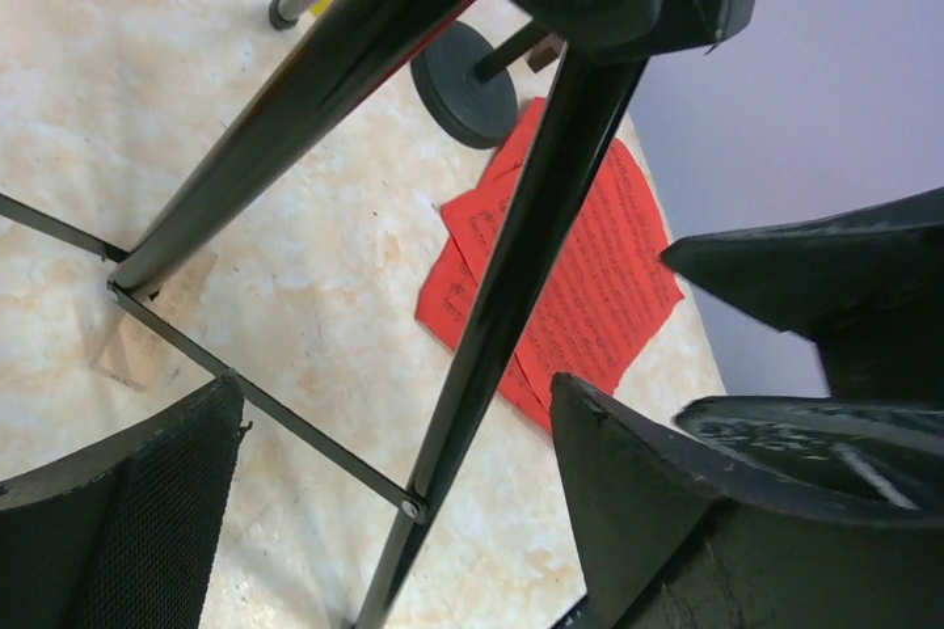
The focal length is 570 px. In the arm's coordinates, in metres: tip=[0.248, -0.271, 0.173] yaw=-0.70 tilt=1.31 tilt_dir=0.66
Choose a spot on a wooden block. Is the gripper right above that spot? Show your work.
Wooden block: at (131, 357)
Where the gripper would land: (397, 388)
Offset right in the picture ≈ -0.036 m
Offset up in the picture ≈ 0.035 m
Picture right, in the arm's axes = (cos(yaw), sin(yaw)) = (cos(-0.70), sin(-0.70)) = (0.765, -0.644)
Picture up, in the arm's axes = (-sin(yaw), cos(yaw)) = (0.644, 0.765)
Move = offset right · picture right + offset up · picture up = -0.036 · (0.765, -0.644) + 0.035 · (0.644, 0.765) = (-0.005, 0.050) m
New position = tip + move = (0.248, -0.271) + (-0.005, 0.050) = (0.243, -0.221) m
Distance to move = √((-0.005)² + 0.050²) = 0.050 m
Lined up (within 0.02 m)? 0.050 ≥ 0.02, so no
